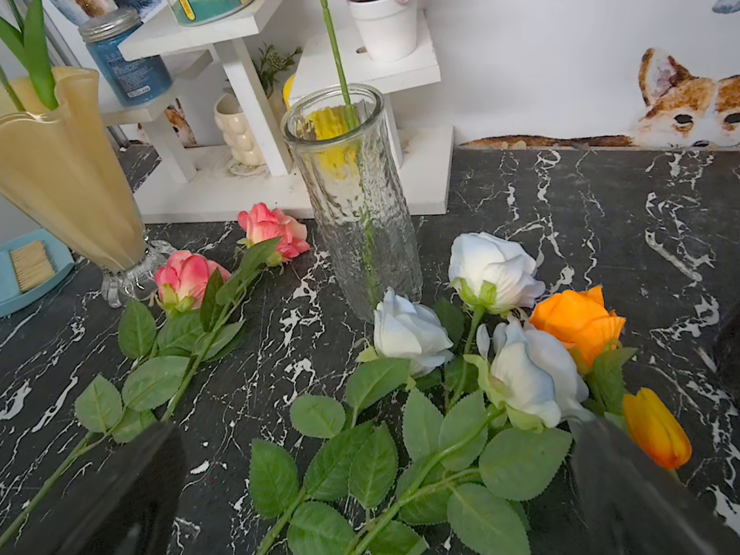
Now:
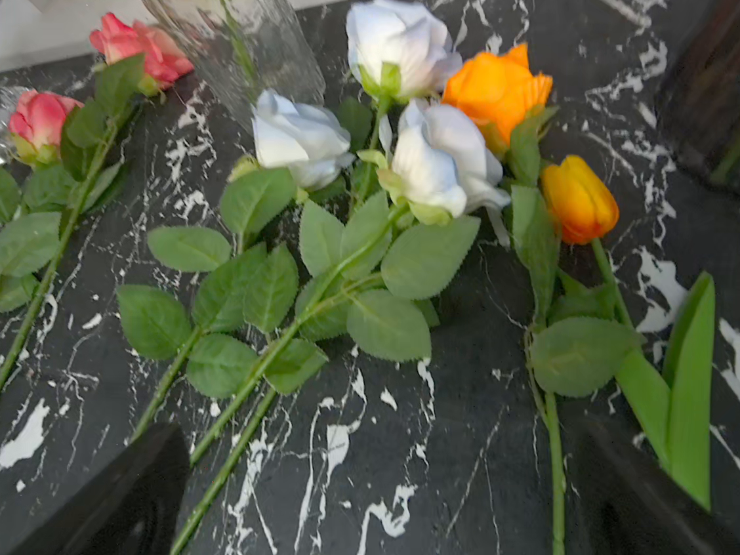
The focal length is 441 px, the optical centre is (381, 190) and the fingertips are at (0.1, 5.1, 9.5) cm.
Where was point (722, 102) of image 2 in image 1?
out of view
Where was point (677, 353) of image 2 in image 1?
out of view
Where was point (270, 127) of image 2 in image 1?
[395, 322]
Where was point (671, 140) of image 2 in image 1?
[731, 388]
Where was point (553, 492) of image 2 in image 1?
out of view
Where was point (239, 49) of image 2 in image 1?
[370, 253]
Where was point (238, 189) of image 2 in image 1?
[365, 371]
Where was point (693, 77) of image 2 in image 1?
out of view
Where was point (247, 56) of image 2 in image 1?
[374, 258]
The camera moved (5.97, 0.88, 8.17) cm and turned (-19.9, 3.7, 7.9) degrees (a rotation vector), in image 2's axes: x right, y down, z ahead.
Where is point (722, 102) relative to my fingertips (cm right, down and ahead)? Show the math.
In image 1: out of view, so can't triangulate
Depth ≈ 20.8 cm
Right of the camera ≈ 16.2 cm
Down from the camera ≈ -3.9 cm
From the fingertips = (right, down, depth) - fingertips = (16.2, -3.9, 20.8) - (0.1, 5.1, 9.5) = (16.1, -9.0, 11.3) cm
Between the fingers? no
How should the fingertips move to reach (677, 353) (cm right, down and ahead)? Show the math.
In image 1: out of view, so can't triangulate
Depth ≈ 20.6 cm
Right of the camera ≈ 13.9 cm
Down from the camera ≈ 7.1 cm
From the fingertips = (right, down, depth) - fingertips = (13.9, 7.1, 20.6) - (0.1, 5.1, 9.5) = (13.8, 2.0, 11.1) cm
Between the fingers? no
